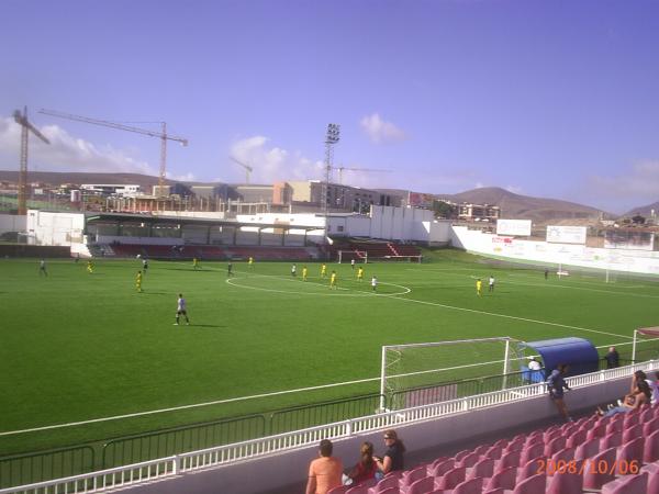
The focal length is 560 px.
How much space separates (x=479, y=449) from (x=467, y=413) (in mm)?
2829

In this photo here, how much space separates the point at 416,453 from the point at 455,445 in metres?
1.09

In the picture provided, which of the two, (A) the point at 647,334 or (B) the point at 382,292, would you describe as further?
(B) the point at 382,292

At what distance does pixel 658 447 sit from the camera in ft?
27.1

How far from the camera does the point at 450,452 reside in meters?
10.9

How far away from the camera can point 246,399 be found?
14352mm

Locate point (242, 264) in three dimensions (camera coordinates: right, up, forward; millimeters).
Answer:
(-9466, -1846, 60969)

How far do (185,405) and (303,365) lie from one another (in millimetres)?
5310

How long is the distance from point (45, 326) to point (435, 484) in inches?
765

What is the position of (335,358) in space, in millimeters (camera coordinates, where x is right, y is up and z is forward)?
(208, -3837, 19359)

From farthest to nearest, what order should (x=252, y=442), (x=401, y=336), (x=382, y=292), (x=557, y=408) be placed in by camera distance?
1. (x=382, y=292)
2. (x=401, y=336)
3. (x=557, y=408)
4. (x=252, y=442)

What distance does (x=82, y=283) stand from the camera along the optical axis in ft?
118

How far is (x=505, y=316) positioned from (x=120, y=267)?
33035 millimetres

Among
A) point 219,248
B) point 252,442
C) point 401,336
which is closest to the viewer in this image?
point 252,442

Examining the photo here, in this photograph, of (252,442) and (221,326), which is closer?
(252,442)

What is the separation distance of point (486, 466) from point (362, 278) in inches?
1706

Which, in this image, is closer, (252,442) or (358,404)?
(252,442)

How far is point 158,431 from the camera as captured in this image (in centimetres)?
949

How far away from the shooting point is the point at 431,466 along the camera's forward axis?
7.69 metres

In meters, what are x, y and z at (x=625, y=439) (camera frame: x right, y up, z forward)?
(4.52, -2.95, 8.59)

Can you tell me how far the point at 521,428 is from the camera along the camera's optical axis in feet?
40.6

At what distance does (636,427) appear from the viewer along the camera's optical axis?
8930 millimetres

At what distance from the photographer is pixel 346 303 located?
111 feet
